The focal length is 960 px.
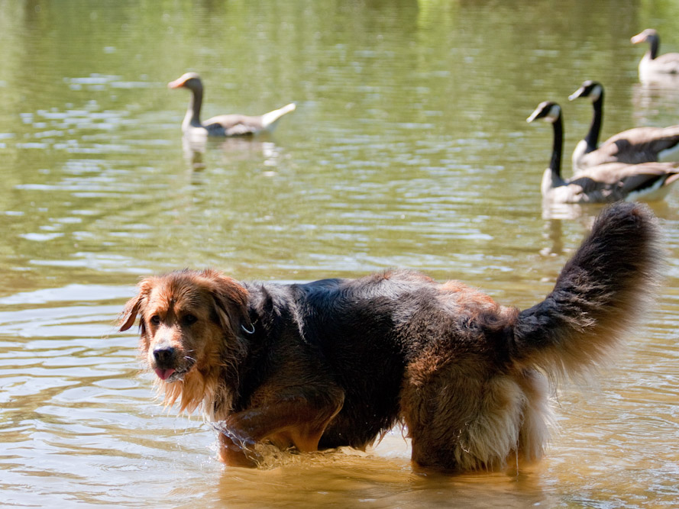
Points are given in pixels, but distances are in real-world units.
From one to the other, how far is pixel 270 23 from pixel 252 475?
28078 mm

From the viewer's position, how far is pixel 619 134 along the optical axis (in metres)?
15.3

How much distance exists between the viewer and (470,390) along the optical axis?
5.46 meters

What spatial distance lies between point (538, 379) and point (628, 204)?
1159 millimetres

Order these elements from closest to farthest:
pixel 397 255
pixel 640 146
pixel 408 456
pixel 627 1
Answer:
pixel 408 456 → pixel 397 255 → pixel 640 146 → pixel 627 1

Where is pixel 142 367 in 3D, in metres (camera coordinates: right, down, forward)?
(-1.26, 0.72, 6.16)

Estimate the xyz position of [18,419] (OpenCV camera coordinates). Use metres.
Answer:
(-2.21, 1.14, 6.63)

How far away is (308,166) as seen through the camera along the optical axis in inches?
588

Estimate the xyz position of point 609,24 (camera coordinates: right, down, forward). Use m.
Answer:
(9.36, -7.98, 33.17)

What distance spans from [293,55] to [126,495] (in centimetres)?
2135

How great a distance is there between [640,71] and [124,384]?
64.7 ft

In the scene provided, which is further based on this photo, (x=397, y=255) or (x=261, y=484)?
(x=397, y=255)

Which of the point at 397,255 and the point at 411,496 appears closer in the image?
the point at 411,496

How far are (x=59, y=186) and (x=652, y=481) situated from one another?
33.2 ft

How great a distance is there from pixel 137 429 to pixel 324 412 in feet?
5.21

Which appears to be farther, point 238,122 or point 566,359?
point 238,122

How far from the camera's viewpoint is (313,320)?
19.4ft

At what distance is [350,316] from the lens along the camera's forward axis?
582 cm

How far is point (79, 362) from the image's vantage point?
7577 mm

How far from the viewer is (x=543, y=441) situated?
18.7 ft

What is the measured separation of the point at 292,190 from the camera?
1348 cm

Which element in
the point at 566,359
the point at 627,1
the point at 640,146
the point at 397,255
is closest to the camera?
the point at 566,359

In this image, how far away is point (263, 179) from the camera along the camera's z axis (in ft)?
47.1
